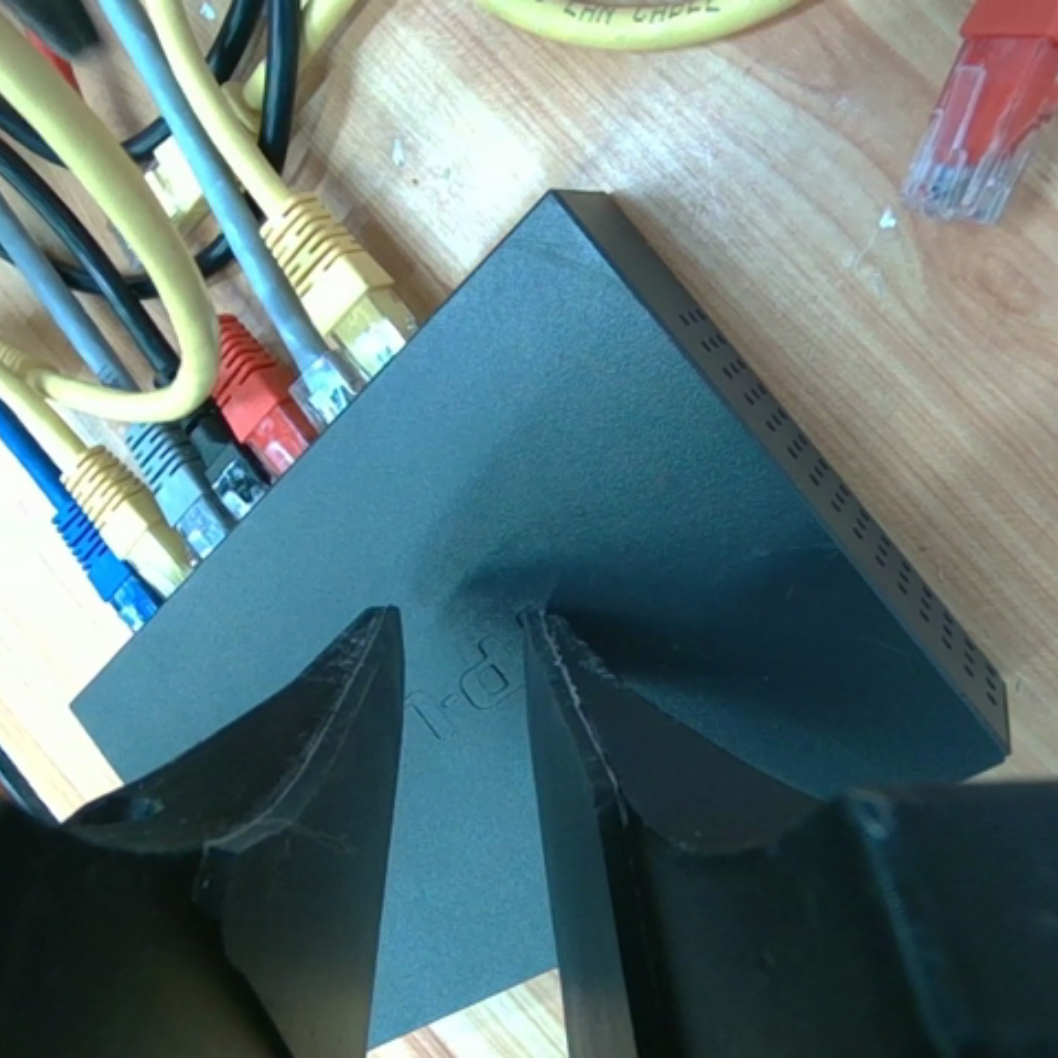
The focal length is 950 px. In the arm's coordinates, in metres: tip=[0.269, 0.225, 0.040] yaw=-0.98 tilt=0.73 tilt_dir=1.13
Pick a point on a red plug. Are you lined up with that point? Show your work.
Red plug: pixel (1032, 71)
Spot straight below the gripper: (486, 622)
Gap right in the image ~ 0.070 m
Gap up in the image ~ 0.079 m
Image right, in the arm's axes = (cos(yaw), sin(yaw)) = (cos(-0.98), sin(-0.98)) = (0.557, -0.830)
Image up, in the arm's axes = (-sin(yaw), cos(yaw)) = (0.830, 0.557)
Move = gap right * image right + gap up * image up = 0.070 * (0.557, -0.830) + 0.079 * (0.830, 0.557) = (0.105, -0.014) m
Goal = tip + move = (0.269, 0.225) + (0.105, -0.014) = (0.374, 0.211) m
Distance to move = sqrt(0.105**2 + (-0.014)**2) = 0.106 m
Lined up (within 0.02 m)? 0.106 >= 0.02, so no
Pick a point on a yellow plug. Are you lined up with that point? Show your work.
Yellow plug: pixel (340, 281)
Spot straight below the gripper: (486, 622)
Gap right in the image ~ -0.030 m
Gap up in the image ~ 0.054 m
Image right, in the arm's axes = (cos(yaw), sin(yaw)) = (cos(-0.98), sin(-0.98)) = (0.557, -0.830)
Image up, in the arm's axes = (-sin(yaw), cos(yaw)) = (0.830, 0.557)
Move = gap right * image right + gap up * image up = -0.030 * (0.557, -0.830) + 0.054 * (0.830, 0.557) = (0.028, 0.055) m
Goal = tip + move = (0.269, 0.225) + (0.028, 0.055) = (0.297, 0.280) m
Distance to move = sqrt(0.028**2 + 0.055**2) = 0.062 m
Lined up (within 0.02 m)? 0.062 >= 0.02, so no
